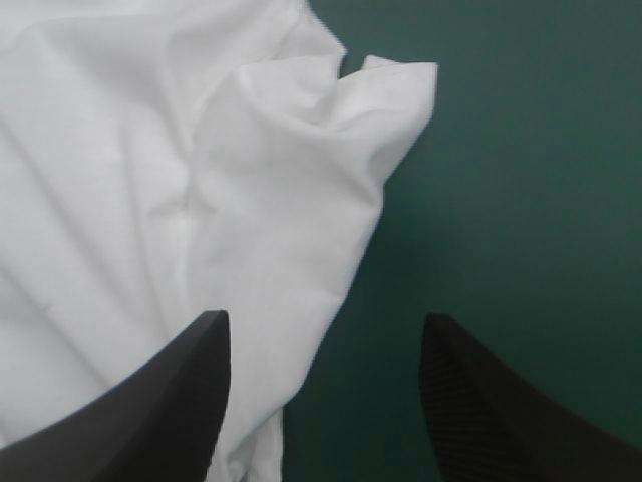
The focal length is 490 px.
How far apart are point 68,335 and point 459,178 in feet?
0.648

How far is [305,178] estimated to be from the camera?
22.0cm

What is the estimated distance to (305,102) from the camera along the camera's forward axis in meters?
0.219

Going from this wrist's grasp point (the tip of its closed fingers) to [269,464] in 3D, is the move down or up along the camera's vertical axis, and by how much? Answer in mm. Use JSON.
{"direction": "down", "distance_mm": 85}

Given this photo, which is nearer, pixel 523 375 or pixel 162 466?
pixel 162 466

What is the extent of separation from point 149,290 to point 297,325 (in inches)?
2.78

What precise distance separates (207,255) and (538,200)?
0.153 metres

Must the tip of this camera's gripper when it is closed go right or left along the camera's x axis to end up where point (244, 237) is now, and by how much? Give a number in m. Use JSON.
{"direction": "left", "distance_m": 0.037}

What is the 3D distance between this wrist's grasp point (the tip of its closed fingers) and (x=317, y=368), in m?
0.123

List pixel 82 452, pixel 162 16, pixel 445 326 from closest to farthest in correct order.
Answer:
pixel 82 452 < pixel 445 326 < pixel 162 16

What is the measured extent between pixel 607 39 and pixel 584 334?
0.130 meters

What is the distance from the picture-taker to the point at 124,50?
218 millimetres

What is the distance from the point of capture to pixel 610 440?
71 millimetres

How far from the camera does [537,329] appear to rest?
0.229 meters

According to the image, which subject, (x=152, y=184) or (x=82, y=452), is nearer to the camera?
(x=82, y=452)

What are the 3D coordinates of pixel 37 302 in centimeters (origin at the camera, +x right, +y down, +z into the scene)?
(-13.5, 4.1, 23.8)

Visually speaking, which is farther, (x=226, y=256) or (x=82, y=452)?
(x=226, y=256)

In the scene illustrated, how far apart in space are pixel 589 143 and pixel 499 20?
0.219ft

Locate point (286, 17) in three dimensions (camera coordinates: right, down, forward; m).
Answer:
(-0.014, -0.085, 0.212)

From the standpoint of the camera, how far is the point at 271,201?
228mm

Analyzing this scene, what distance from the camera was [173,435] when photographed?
0.081 metres

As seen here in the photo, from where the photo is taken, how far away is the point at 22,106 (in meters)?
0.228

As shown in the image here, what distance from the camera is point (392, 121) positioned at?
0.207 meters

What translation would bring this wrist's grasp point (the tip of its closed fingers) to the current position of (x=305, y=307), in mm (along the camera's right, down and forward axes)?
(-8, 8, 98)

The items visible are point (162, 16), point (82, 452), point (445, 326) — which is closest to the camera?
point (82, 452)

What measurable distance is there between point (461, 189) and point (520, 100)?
46 millimetres

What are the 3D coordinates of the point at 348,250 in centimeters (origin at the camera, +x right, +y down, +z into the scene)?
(1.2, 1.4, 21.6)
